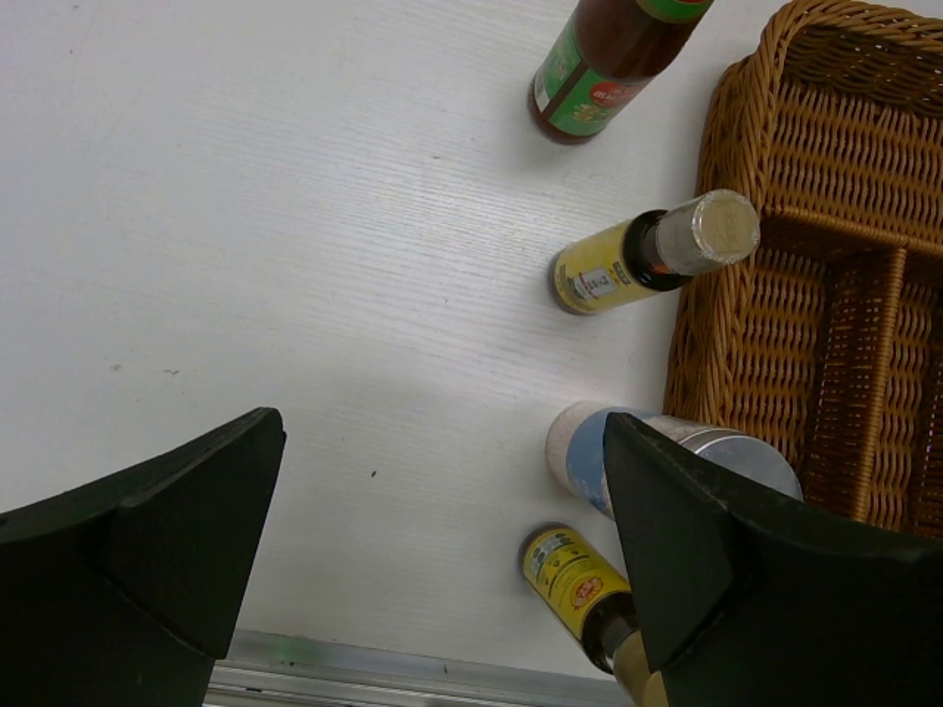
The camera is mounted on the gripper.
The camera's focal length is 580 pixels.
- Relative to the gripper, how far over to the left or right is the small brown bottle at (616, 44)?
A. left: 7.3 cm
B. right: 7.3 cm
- B
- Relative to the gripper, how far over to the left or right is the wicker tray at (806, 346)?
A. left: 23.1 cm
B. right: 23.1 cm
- B
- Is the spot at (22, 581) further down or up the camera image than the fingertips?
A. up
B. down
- B
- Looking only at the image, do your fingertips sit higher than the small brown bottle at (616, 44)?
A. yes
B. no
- B
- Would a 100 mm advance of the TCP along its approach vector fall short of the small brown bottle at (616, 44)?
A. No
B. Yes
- B
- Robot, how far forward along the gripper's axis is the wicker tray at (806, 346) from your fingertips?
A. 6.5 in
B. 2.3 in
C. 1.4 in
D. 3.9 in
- A
